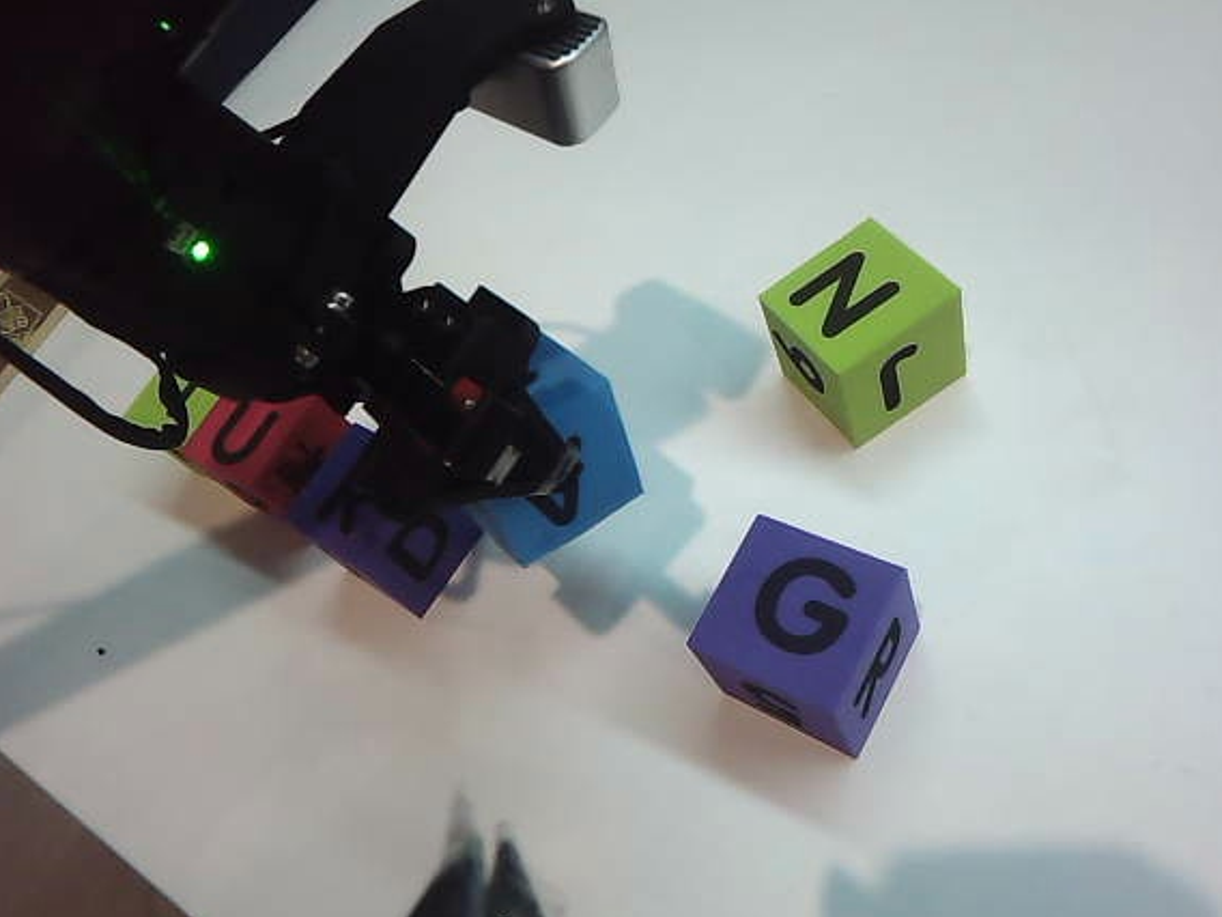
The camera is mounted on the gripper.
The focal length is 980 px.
the purple block near (x=805, y=631) depth	30 cm
gripper opening for the purple block near (x=805, y=631)	6 cm
distance camera to the blue block near (x=571, y=392)	30 cm
